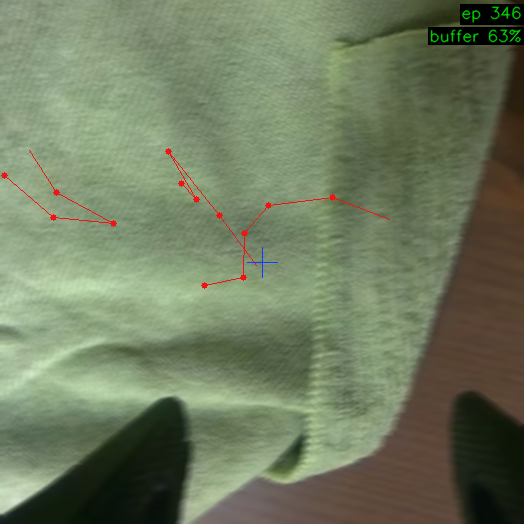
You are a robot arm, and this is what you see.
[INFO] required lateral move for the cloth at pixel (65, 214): left
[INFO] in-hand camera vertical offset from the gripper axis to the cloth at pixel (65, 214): up by 17mm
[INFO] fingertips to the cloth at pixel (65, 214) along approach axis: 79mm
